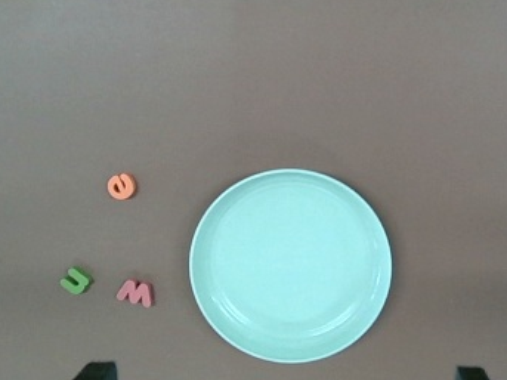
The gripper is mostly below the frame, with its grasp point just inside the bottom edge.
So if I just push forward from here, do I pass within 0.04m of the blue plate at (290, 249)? no
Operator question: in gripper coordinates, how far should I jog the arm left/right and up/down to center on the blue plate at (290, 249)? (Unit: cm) It's 2.4cm to the left and 6.8cm down.
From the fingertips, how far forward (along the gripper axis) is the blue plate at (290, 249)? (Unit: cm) It's 41.2cm.
